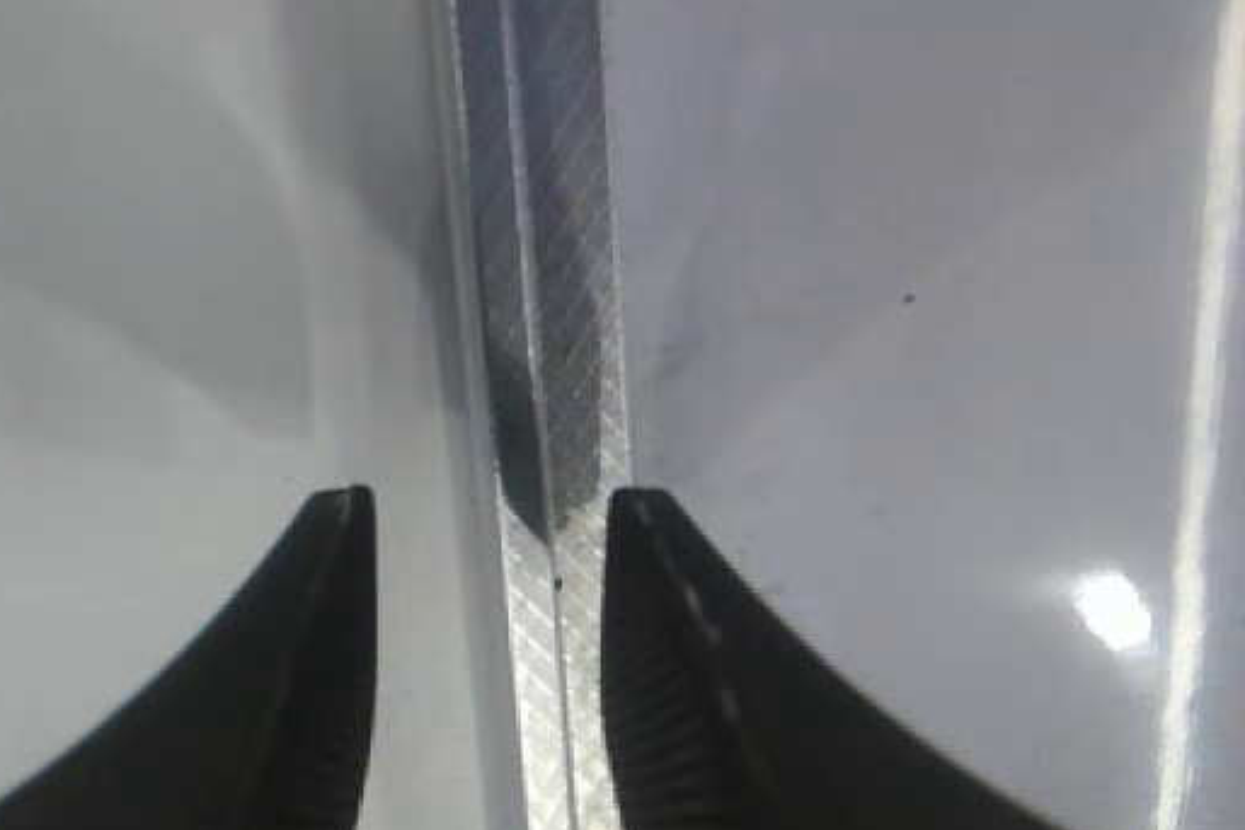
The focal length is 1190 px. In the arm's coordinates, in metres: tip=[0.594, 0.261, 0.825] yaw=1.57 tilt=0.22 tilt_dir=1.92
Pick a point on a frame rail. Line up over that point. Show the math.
Frame rail: at (534, 206)
Going straight down, the gripper lands at: (445, 483)
Offset right in the picture: about 0.011 m
Offset up in the picture: about 0.035 m
Picture right, in the arm's axes = (cos(yaw), sin(yaw)) = (cos(1.57), sin(1.57)) = (0.001, 1.000)
Picture up, in the arm's axes = (-sin(yaw), cos(yaw)) = (-1.000, 0.001)
Move = offset right * picture right + offset up * picture up = 0.011 * (0.001, 1.000) + 0.035 * (-1.000, 0.001) = (-0.035, 0.011) m
New position = tip + move = (0.594, 0.261) + (-0.035, 0.011) = (0.559, 0.272) m
Length of the move = sqrt((-0.035)^2 + 0.011^2) = 0.037 m
Lined up to begin with (within 0.02 m)? 0.037 >= 0.02, so no
